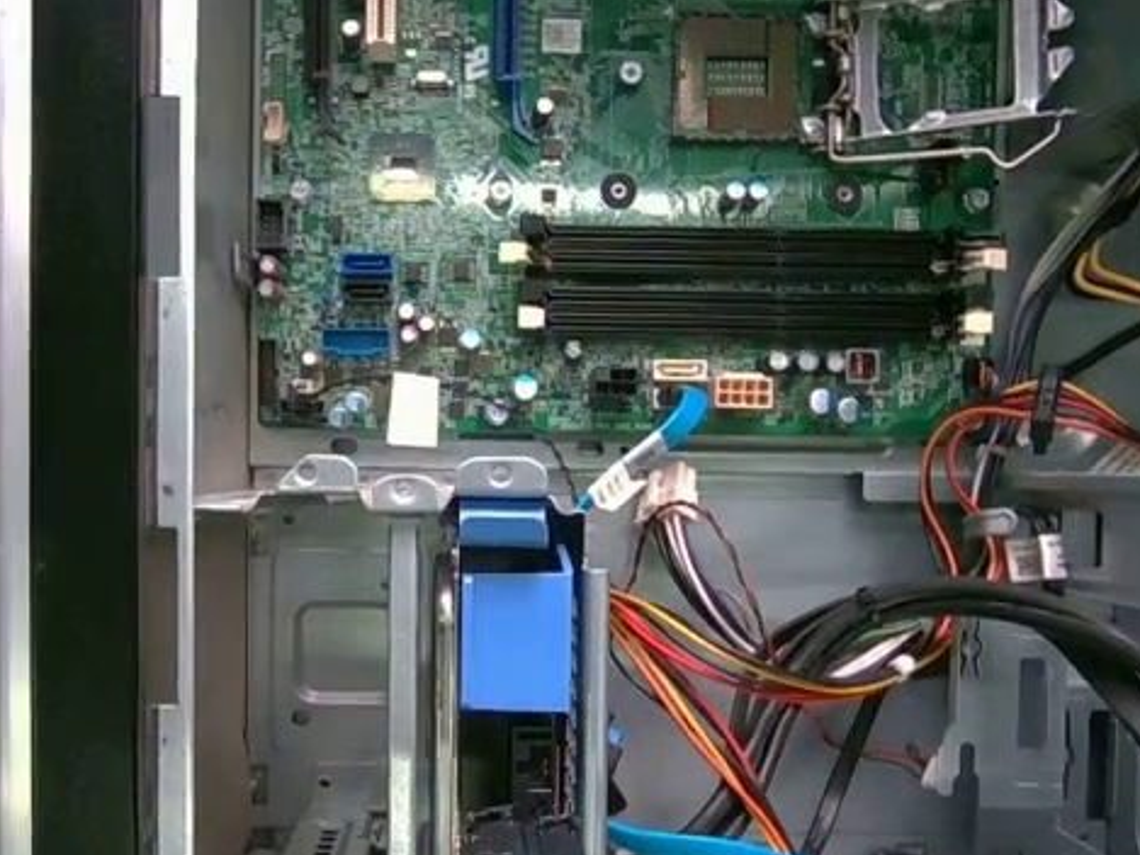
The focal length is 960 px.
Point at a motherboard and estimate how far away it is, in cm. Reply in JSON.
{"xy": [591, 163], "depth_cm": 32.2}
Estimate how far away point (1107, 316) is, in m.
0.331
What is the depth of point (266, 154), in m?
0.324
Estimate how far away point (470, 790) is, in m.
0.190
